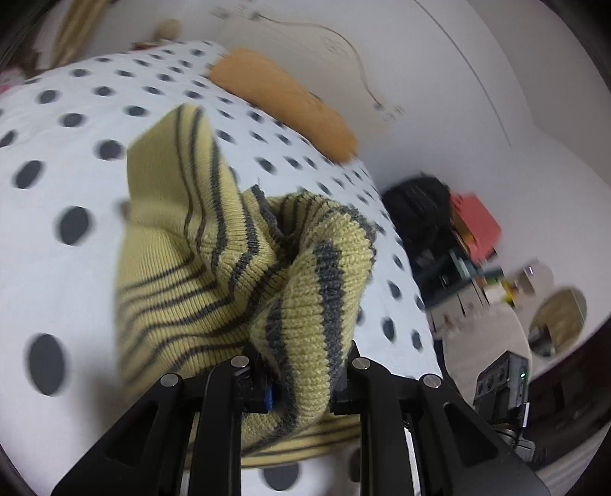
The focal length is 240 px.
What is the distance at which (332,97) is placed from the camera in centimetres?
161.3

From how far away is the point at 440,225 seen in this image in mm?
1541

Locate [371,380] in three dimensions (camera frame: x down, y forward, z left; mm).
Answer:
(40, 65, -23)

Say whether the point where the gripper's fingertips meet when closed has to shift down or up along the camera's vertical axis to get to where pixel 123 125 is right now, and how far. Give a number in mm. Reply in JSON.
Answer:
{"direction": "up", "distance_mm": 308}

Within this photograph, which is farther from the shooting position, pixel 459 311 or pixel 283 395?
pixel 459 311

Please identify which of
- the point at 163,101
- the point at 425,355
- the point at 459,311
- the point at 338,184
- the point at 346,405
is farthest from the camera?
the point at 459,311

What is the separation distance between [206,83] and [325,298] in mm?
1089

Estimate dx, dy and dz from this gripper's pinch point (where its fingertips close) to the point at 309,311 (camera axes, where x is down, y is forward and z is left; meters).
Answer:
(-0.018, -0.062, -0.003)

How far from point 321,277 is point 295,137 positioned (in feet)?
3.631

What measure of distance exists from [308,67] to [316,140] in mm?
923

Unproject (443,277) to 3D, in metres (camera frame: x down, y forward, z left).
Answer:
(0.165, 1.559, -1.096)

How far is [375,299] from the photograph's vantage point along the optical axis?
582mm

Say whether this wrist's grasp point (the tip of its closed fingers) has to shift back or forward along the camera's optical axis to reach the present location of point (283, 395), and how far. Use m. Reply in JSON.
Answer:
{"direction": "back", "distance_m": 0.062}

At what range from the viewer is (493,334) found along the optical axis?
0.983 meters

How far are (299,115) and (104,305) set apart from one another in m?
1.154

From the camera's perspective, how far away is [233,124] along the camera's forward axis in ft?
2.210

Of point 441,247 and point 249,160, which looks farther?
point 441,247

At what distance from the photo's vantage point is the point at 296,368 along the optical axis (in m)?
0.067

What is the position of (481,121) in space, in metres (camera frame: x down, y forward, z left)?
(-1.369, 1.569, -1.846)

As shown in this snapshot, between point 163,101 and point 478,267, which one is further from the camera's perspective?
point 478,267

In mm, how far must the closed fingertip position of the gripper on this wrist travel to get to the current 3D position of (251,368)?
59

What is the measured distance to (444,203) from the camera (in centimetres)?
153.0

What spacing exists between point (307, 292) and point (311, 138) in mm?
1205

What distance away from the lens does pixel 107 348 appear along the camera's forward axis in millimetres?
161

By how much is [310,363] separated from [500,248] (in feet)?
7.916

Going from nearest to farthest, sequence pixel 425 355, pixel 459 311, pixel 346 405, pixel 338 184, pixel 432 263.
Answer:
pixel 346 405 < pixel 425 355 < pixel 338 184 < pixel 459 311 < pixel 432 263

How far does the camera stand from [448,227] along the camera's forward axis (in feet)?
5.173
